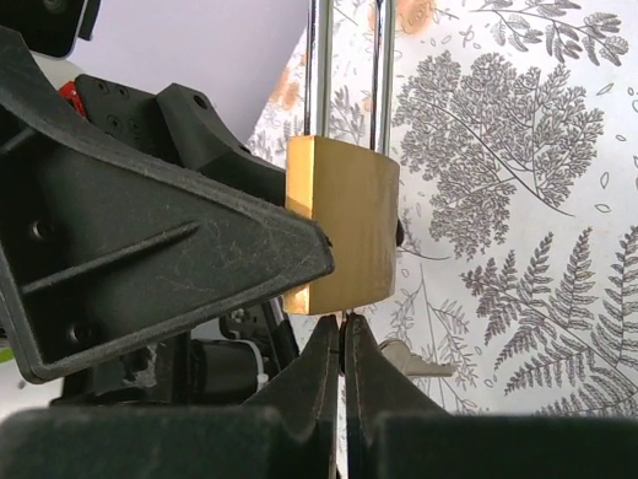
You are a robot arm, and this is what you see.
Query: At what distance from the camera does the point at (443, 165) appear? (in millimetres) Format: JSON
Result: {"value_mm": 282}
Query: is the point at (3, 59) behind the point at (46, 388) depth-wise
Format: JSON
Result: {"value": false}
Query: camera to the point at (361, 358) longer than camera to the point at (176, 11)? Format: JSON
Result: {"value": false}
Query: Compare the point at (113, 63) with the point at (323, 125): which one is closer to the camera? Format: JSON
Result: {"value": "point at (323, 125)"}
